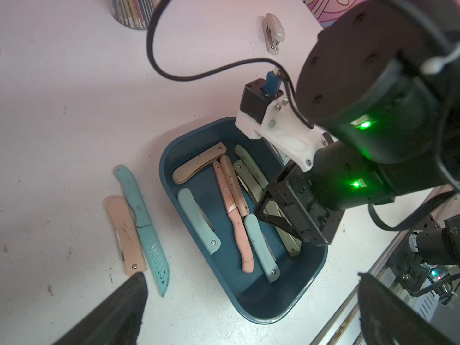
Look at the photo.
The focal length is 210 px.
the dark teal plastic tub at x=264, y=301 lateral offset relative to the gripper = 20 mm right
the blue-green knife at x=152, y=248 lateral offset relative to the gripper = 121 mm left
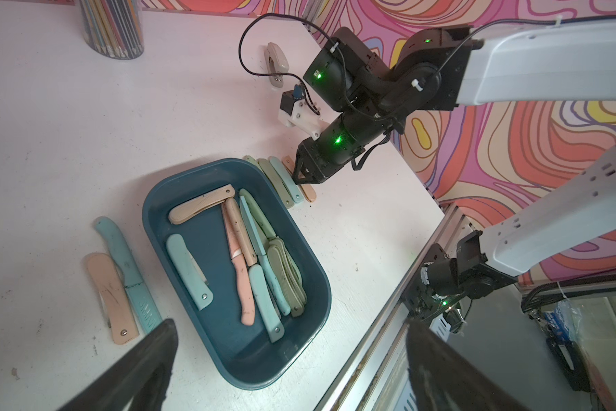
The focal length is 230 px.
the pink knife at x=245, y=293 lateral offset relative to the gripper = 56 mm left
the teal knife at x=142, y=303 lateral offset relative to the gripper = 162 mm left
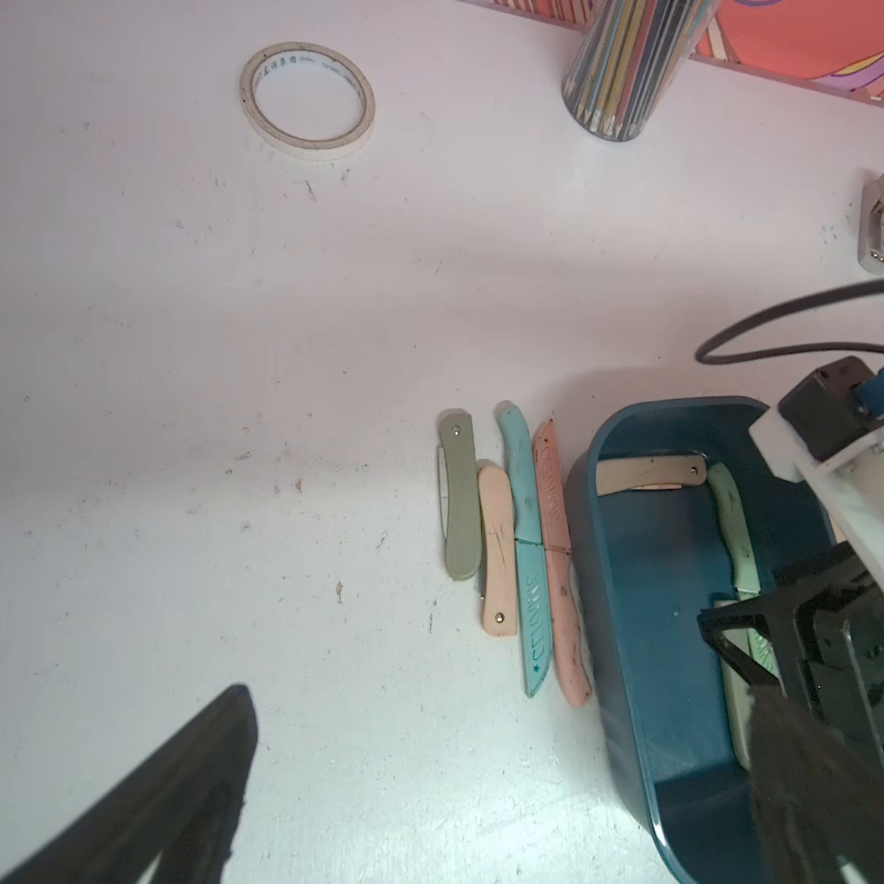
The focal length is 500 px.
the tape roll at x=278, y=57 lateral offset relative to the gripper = 156 mm left
